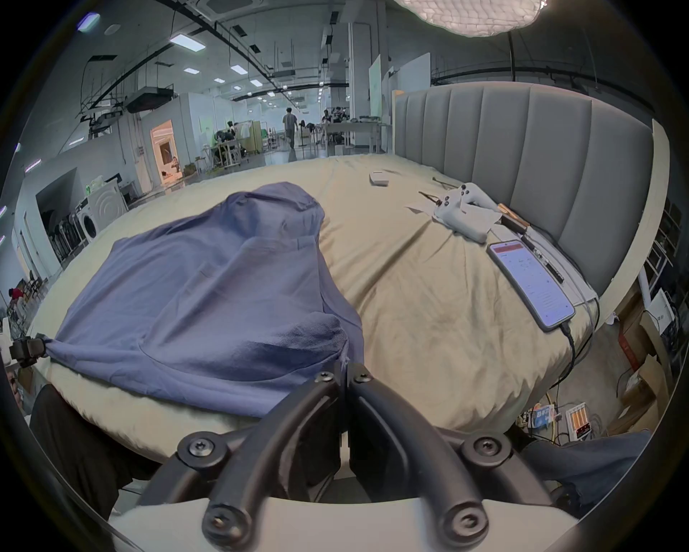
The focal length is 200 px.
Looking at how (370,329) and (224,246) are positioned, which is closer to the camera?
(370,329)

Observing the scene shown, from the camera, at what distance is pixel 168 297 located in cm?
20.1

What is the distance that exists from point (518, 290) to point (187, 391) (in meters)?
0.363

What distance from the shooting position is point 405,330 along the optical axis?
0.570 feet

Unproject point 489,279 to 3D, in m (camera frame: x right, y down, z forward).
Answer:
(0.186, 0.004, 0.220)

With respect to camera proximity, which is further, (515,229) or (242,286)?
(515,229)

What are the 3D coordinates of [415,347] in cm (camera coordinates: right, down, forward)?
(6.0, 6.1, 15.9)

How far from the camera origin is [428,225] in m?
0.325

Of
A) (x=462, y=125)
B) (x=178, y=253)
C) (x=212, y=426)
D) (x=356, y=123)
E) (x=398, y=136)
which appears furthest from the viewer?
(x=356, y=123)

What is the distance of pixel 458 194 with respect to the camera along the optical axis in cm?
32.5

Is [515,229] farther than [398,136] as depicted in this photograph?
No

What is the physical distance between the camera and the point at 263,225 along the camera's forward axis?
0.978ft

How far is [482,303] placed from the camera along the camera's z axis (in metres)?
0.191

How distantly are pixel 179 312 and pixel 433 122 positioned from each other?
2.913 feet

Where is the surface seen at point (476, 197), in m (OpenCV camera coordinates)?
(0.307, -0.182, 0.387)

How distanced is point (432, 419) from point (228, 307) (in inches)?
7.87

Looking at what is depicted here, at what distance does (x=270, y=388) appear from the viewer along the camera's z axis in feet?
0.410

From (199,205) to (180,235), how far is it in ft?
0.699

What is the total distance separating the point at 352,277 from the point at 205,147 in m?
7.453

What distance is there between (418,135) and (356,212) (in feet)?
2.122

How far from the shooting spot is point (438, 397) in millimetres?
124

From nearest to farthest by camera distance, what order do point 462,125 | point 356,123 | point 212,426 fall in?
point 212,426 → point 462,125 → point 356,123

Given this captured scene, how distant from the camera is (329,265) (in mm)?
247
